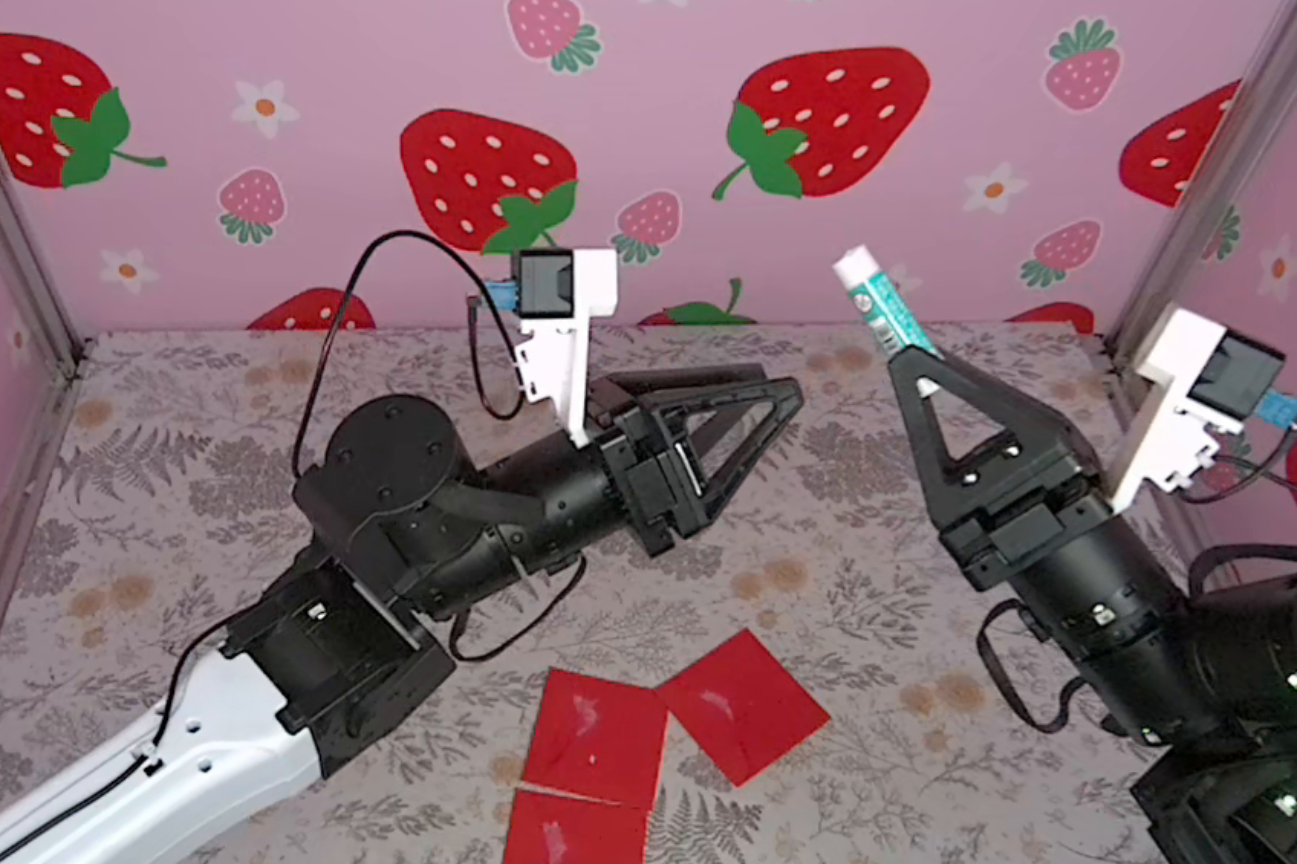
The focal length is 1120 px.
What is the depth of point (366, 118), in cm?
106.8
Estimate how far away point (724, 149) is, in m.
1.092
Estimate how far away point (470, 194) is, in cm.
113.2
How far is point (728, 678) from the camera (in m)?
0.987
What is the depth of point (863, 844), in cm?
89.1
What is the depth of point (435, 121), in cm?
106.4
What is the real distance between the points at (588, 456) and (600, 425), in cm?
1.6
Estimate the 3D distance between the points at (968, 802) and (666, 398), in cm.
58.8
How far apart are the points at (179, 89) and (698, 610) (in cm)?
68.3
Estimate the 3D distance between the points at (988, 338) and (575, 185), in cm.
50.1
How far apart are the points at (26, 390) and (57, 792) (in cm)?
89.5
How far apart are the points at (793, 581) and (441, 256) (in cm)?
66.5
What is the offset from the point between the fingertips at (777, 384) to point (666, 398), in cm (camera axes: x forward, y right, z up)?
-4.8, -6.1, -0.9
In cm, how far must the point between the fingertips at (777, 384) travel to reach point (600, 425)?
9.8
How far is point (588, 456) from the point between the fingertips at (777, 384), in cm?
10.6
